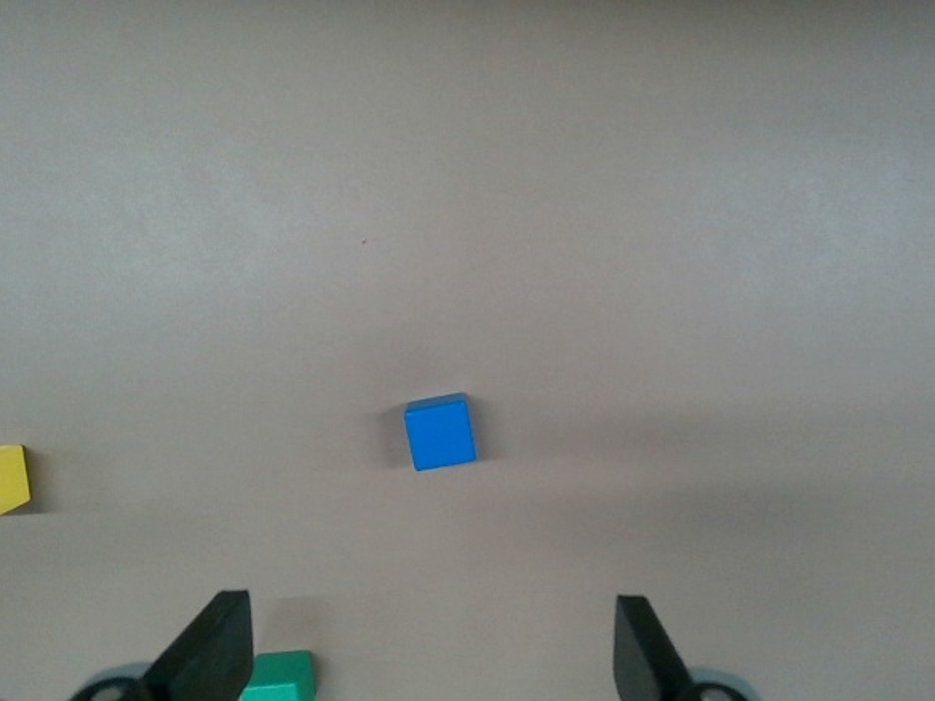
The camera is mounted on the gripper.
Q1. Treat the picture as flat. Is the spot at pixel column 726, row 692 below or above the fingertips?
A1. below

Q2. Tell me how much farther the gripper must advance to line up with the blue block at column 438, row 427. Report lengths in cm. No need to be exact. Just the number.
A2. 33

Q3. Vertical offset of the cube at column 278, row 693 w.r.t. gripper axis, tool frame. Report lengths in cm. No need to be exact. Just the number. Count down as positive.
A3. +24

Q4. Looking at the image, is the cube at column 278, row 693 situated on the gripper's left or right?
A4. left

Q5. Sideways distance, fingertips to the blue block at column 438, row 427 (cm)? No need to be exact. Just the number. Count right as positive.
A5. -2

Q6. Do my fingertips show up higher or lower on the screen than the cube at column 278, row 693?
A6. higher

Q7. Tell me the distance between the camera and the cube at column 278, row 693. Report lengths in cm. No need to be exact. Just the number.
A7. 52

